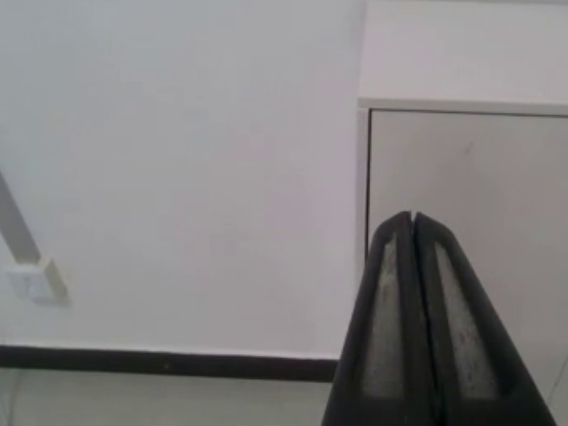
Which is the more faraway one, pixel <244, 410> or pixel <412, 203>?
Pixel <244, 410>
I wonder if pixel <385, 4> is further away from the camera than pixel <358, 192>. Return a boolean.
True
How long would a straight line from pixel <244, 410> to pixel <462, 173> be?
28.6 in
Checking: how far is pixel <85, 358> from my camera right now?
42.3 in
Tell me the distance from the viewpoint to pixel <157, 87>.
28.7 in
